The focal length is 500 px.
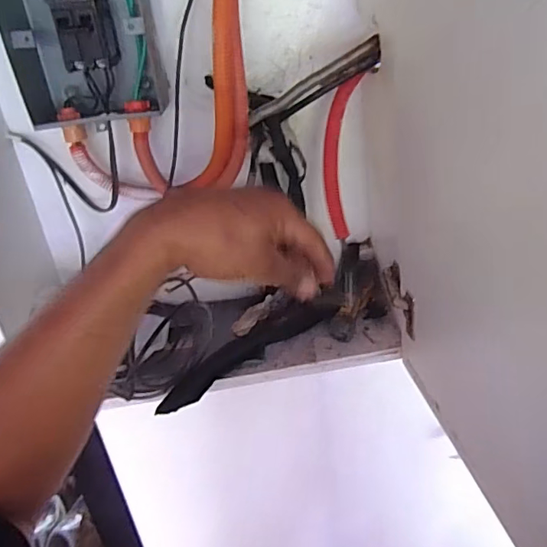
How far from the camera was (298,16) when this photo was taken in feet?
2.010

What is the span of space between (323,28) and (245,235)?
40.4 cm

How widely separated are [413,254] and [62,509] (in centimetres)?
161.6

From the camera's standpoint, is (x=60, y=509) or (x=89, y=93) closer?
(x=89, y=93)

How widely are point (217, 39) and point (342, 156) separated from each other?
278mm

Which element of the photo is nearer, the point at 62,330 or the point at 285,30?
the point at 62,330

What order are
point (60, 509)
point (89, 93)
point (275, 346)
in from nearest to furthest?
1. point (89, 93)
2. point (275, 346)
3. point (60, 509)

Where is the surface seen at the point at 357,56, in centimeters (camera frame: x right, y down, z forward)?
(9.7, -25.1, 54.5)

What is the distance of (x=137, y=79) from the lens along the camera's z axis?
2.022 ft

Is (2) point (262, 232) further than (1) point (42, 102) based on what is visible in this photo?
No

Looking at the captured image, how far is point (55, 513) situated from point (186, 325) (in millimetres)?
1298

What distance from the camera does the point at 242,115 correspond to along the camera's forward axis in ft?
1.887

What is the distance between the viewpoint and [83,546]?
1.581 metres

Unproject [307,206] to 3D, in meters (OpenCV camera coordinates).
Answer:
(0.050, -0.100, 0.730)

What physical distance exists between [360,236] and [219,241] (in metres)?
0.458

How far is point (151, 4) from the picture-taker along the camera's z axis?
58.7 cm

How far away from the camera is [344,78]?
568 millimetres

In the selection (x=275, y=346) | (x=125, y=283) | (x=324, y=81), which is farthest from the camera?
(x=275, y=346)

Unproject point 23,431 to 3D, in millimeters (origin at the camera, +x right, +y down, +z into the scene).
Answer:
(-162, 100, 346)

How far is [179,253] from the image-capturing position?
1.144 feet

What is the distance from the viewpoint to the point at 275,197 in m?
0.367

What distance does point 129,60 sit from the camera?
62.0cm

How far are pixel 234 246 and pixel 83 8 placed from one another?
0.383 metres
